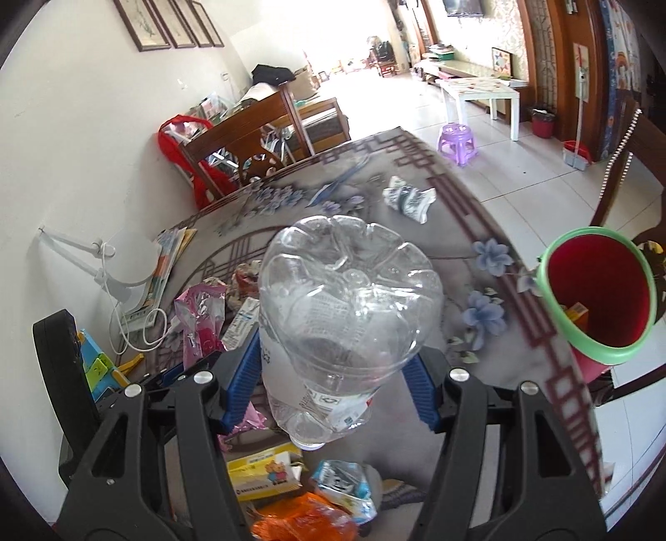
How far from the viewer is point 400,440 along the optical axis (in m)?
0.216

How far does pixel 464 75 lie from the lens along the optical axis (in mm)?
1952

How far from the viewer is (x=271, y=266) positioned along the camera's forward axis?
0.097 metres

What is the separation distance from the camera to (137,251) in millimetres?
521

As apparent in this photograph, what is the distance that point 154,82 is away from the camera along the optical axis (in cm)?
86.1

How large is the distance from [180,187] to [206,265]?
71.2 centimetres

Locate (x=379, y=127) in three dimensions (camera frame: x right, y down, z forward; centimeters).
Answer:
(50.2, -137.3, 233.9)

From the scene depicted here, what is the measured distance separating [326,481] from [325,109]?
6.880 feet

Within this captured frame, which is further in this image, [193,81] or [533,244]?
[193,81]

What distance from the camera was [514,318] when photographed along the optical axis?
0.795ft

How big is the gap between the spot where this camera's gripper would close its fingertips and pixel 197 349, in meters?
0.126

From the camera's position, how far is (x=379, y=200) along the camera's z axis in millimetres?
459

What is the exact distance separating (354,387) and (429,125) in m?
2.573

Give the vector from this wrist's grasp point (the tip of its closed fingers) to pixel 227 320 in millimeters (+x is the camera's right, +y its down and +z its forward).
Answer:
(-178, 65, 279)

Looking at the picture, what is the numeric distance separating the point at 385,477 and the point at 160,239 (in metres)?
0.786

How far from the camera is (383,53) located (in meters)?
3.469

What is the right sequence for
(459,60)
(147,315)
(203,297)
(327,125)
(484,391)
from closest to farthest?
(484,391) → (203,297) → (147,315) → (327,125) → (459,60)

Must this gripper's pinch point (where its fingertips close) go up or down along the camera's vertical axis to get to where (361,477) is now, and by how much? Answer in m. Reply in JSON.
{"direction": "down", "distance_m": 0.184}

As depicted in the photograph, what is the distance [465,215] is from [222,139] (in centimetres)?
75.5

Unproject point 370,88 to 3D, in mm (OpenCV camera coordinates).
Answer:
(640, -2768, 3409)

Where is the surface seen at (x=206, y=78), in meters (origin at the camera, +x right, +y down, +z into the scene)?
(-1.000, -1.467, 1.485)

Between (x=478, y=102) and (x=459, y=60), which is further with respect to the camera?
(x=459, y=60)

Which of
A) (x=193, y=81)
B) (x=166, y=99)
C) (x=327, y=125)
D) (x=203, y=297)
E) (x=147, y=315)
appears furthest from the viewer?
(x=327, y=125)

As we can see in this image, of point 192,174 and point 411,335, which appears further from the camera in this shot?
point 192,174

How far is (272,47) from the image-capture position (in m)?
2.495

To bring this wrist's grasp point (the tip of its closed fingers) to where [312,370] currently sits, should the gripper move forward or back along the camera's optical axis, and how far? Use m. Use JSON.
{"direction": "back", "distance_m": 0.040}

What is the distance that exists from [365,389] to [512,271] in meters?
0.297
